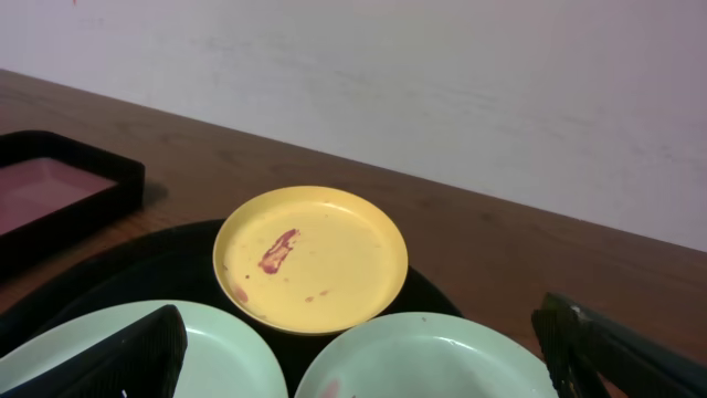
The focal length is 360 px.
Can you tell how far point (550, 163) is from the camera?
544 millimeters
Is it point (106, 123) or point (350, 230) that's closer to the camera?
point (350, 230)
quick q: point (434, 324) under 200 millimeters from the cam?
no
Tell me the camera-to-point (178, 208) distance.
418 millimeters
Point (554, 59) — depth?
486 millimeters
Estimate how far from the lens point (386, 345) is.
279 millimeters
